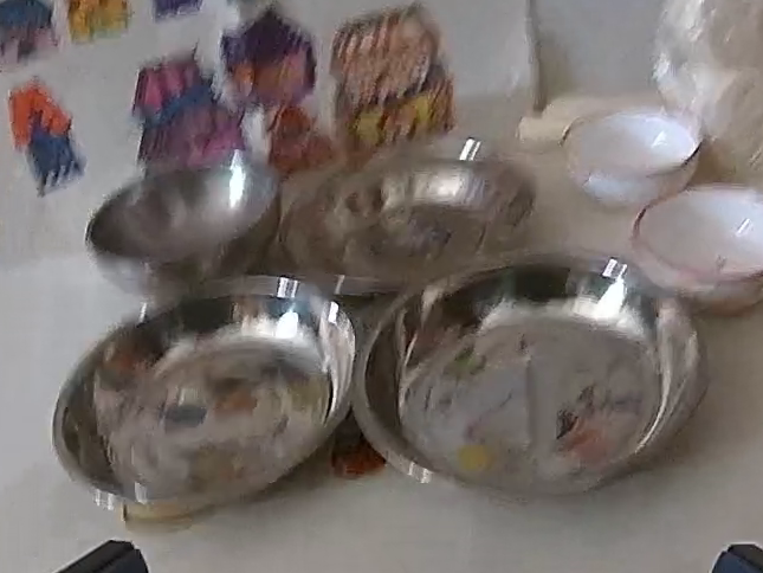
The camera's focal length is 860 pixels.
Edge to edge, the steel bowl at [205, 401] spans 16.5 centimetres.
